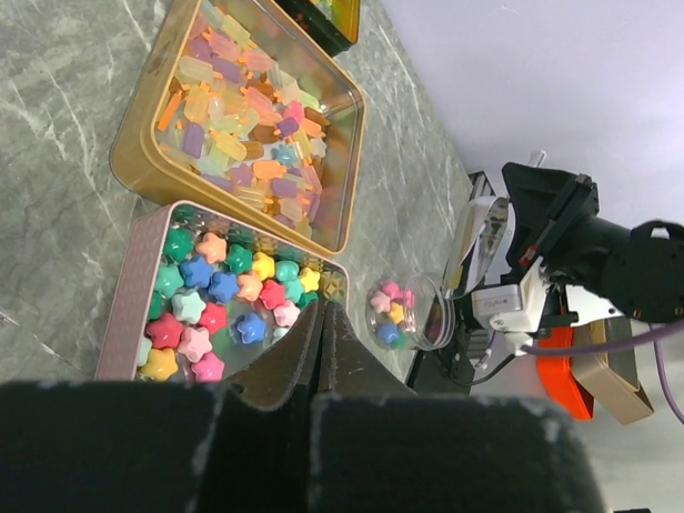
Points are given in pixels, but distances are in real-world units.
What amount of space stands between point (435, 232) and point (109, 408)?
2.013ft

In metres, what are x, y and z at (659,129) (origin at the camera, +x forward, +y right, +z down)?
(0.641, 0.474, -0.190)

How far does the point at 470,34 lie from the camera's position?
0.643 meters

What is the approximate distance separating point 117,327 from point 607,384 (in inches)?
33.52

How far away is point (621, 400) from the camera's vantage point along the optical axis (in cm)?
81.3

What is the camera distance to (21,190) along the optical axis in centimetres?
24.9

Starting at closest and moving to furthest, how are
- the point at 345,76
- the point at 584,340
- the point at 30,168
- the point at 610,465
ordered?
1. the point at 30,168
2. the point at 345,76
3. the point at 584,340
4. the point at 610,465

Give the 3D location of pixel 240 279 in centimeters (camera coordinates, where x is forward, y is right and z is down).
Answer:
(33.6, -7.8, 1.8)

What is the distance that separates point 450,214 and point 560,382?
0.443 metres

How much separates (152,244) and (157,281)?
1.35 inches

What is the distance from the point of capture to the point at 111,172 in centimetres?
29.0

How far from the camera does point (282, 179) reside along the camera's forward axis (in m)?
0.383

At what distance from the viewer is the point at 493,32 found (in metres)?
0.630

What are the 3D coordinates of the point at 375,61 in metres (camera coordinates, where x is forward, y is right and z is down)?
(0.576, 0.045, -0.259)

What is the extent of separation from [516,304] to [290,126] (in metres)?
0.258

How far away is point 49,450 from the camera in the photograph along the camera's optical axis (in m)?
0.031

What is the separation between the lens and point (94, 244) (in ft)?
0.901

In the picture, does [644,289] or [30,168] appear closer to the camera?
[30,168]

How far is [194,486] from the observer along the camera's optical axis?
30 millimetres

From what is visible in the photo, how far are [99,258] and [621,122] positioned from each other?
2.367ft

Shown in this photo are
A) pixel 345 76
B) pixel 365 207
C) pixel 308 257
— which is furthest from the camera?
pixel 365 207

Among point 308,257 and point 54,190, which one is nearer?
point 54,190

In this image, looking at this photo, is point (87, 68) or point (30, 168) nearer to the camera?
point (30, 168)
